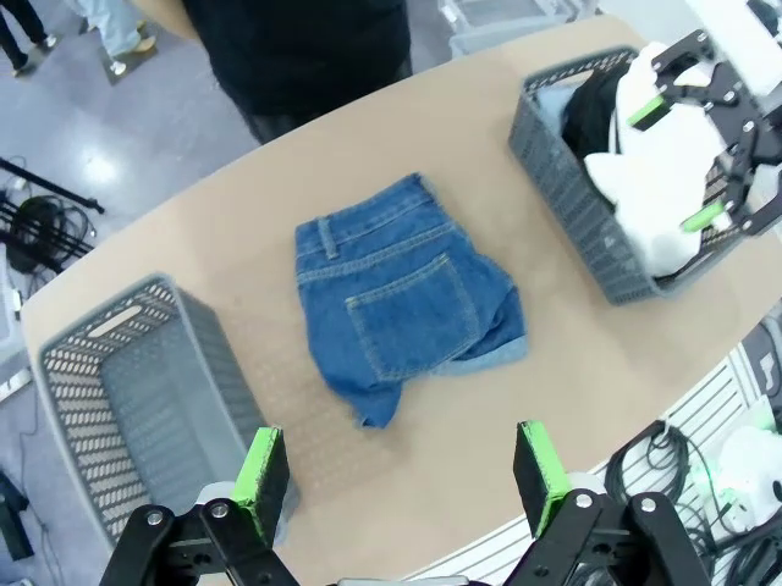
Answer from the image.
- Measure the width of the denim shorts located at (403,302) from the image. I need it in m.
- approximately 0.223 metres
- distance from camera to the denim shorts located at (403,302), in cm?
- approximately 50.2 centimetres
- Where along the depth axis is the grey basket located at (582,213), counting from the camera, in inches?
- approximately 18.9 inches
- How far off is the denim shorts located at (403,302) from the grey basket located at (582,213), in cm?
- approximately 23.5 centimetres
